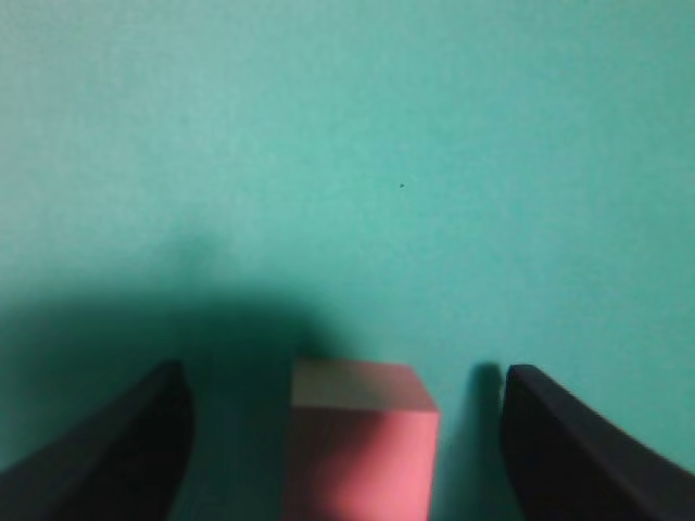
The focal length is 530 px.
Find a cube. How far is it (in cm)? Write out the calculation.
Location: (365, 418)
Edge pixels: (289, 438), (436, 448)
Apparent size = sqrt((436 - 289)^2 + (448 - 438)^2) = 147 px
Real size ≈ 3.0 cm
Distance from the camera = focal length * real size / apparent size = 530 * 3.0 / 147 = 10.8 cm
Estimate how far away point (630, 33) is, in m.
0.128
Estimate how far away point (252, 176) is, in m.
0.127
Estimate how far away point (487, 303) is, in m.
0.133
